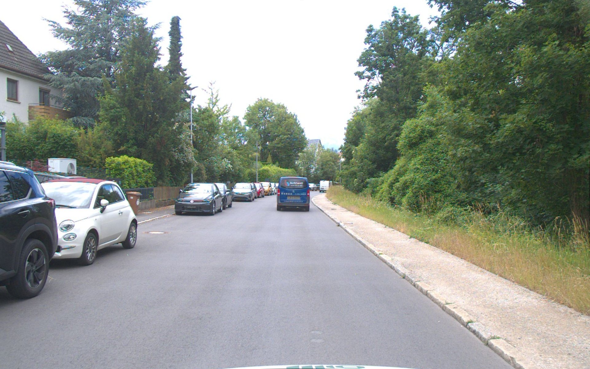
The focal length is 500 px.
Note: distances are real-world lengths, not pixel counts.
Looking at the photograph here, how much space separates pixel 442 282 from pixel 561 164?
7.15 metres

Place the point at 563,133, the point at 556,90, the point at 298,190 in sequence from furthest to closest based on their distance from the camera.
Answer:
the point at 298,190 > the point at 563,133 > the point at 556,90

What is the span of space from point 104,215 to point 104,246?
595mm

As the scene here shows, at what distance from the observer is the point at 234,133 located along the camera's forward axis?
63.0 meters

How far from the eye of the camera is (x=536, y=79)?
12.3 meters

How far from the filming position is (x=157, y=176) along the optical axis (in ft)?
84.8

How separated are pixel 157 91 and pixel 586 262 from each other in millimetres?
22786

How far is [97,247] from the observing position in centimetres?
923

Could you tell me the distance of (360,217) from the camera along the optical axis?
73.8 ft

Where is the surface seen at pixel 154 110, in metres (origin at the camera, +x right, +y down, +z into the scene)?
(-7.64, -3.57, 26.06)

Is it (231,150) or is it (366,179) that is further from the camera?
(231,150)

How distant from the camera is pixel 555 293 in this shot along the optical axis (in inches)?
255

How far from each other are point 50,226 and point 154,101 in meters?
20.0

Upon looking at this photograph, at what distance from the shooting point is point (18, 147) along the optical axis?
2667 centimetres

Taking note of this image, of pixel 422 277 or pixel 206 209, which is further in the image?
pixel 206 209

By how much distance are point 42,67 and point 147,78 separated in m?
15.1

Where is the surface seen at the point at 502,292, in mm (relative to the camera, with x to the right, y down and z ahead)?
(2783, 1458, 6826)

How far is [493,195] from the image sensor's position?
78.8 feet

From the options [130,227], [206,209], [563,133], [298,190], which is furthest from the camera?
[298,190]

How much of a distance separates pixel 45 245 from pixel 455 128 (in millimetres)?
11019

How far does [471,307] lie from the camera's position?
611 cm

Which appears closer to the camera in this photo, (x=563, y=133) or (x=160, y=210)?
(x=563, y=133)

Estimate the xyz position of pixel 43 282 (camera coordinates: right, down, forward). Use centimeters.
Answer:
(-340, 127, 660)
